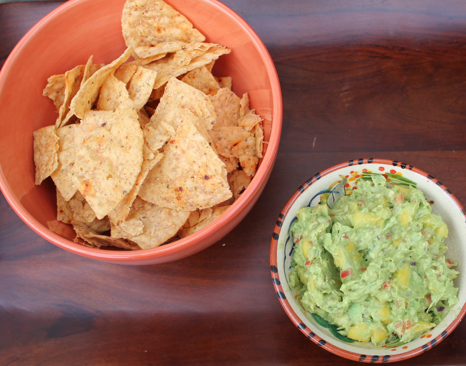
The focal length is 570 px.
**Question:** Give the depth of the mashed avocado relative to the camera. Give it in centimeters. Answer in a sentence.
**Answer:** The mashed avocado sits about 33.3 cm away.

**Question:** What's the z-distance of the tortilla chip at (108,155) from the camera? Give it in centimeters. Tell me briefly.
**Answer:** 35.4 cm, roughly.

**Question:** Checking: how far is the spot at pixel (295,37) from my camera right now? Give it in centimeters. Tell me briefly.
**Answer:** Estimated at 42.2 cm.

**Question:** Along the viewing direction, how far away is the spot at pixel (347,294)? Give it in centimeters. Answer in a sentence.
**Answer:** It's about 33.4 cm away.

**Question:** Please estimate how far the mashed avocado at (374,263) lies from the tortilla chip at (108,155). Give it in centimeters. Tell me briefly.
**Answer:** About 17.3 cm, straight-line.

**Question:** What's the depth to the spot at pixel (314,116)? Give it in centimeters. Tell me briefly.
**Answer:** Roughly 41.3 cm from the viewpoint.

**Question:** Where along the depth axis is the spot at pixel (178,68), counting from the camera? Give it in centimeters. Answer in a sentence.
**Answer:** The depth is 37.3 cm.

